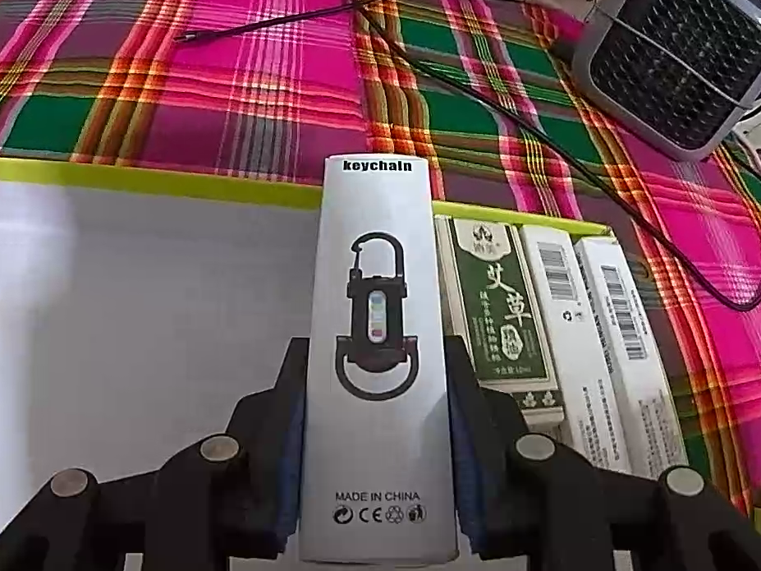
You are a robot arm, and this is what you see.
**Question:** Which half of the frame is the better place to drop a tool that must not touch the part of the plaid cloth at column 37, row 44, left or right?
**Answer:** Right.

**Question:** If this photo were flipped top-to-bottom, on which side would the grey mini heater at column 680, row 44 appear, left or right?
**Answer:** Right.

